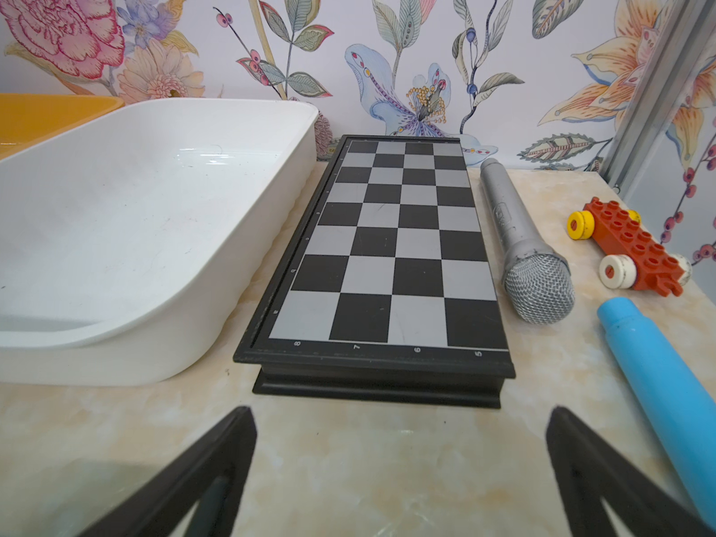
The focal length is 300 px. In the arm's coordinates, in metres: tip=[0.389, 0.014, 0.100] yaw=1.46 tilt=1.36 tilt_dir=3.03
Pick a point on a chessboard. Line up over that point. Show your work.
Chessboard: at (377, 319)
Where the gripper would land: (401, 515)
Error right in the image: about -0.017 m
Error up in the image: about 0.085 m
Image right, in the arm's axes = (cos(yaw), sin(yaw)) = (cos(1.46), sin(1.46)) = (0.111, 0.994)
Image up, in the arm's axes = (-sin(yaw), cos(yaw)) = (-0.994, 0.111)
Move = error right * image right + error up * image up = -0.017 * (0.111, 0.994) + 0.085 * (-0.994, 0.111) = (-0.086, -0.007) m
New position = tip + move = (0.389, 0.014) + (-0.086, -0.007) = (0.303, 0.007) m
Length of the move = sqrt((-0.086)^2 + (-0.007)^2) = 0.086 m
Lined up before moving (within 0.02 m)? 0.086 >= 0.02, so no
